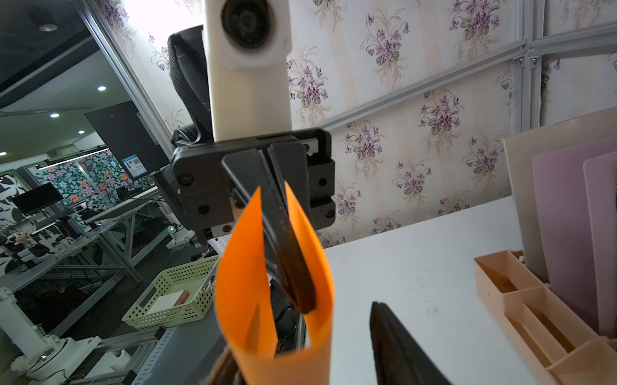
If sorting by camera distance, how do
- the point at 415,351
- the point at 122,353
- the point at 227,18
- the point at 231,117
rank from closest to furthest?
the point at 415,351 < the point at 227,18 < the point at 231,117 < the point at 122,353

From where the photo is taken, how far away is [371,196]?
0.759m

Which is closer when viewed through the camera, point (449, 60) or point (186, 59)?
point (186, 59)

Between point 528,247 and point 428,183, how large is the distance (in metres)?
0.368

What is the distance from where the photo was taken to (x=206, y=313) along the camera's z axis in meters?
0.718

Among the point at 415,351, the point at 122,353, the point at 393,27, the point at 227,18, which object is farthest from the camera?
the point at 122,353

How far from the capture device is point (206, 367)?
0.064 m

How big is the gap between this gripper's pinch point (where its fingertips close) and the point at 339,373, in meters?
0.453

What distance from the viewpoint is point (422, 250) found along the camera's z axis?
62.1 cm

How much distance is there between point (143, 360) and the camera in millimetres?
649

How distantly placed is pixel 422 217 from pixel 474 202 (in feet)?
0.561

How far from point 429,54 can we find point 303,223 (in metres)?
0.699

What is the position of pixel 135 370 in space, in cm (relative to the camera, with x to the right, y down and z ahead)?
(-51.2, 48.7, 63.1)

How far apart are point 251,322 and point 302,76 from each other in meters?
0.651

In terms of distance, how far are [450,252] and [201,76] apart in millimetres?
660

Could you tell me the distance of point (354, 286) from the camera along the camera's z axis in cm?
59.9

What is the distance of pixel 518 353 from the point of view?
1.194 ft

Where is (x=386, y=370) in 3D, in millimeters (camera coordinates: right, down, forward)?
(23, 51, 66)

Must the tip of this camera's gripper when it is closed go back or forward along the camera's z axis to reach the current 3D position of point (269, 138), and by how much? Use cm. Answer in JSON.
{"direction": "forward", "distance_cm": 4.3}

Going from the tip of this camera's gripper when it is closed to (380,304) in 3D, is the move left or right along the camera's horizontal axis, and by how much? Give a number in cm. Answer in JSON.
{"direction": "right", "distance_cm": 2.6}

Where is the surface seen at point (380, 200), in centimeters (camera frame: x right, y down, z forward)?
(24.8, 3.0, 76.3)

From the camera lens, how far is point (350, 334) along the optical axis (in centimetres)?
49.3

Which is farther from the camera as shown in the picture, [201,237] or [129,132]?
[129,132]

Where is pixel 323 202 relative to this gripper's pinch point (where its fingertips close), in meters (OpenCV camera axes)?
(0.008, -0.044, 0.052)

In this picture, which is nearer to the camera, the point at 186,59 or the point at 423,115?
the point at 186,59

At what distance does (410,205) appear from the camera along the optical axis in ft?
2.501

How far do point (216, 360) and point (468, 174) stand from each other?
0.846 meters
